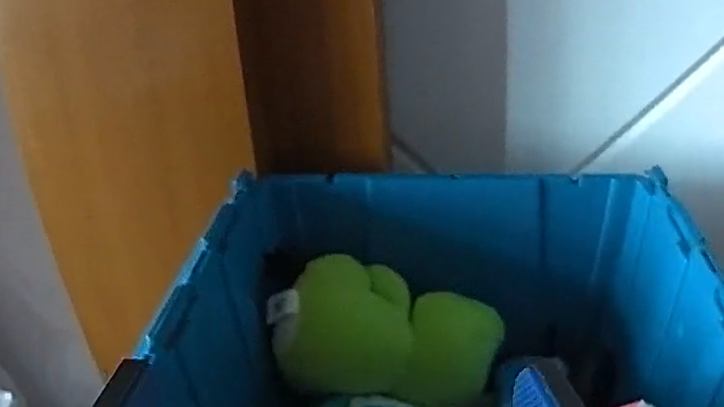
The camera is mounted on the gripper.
Seen from the camera, the green plush at pixel (350, 332) lies at a depth of 527 mm.
A grasp on the green plush at pixel (350, 332) requires a jaw opening of about 111 mm.
As far as I can tell, the blue crate is 570 mm from the camera.
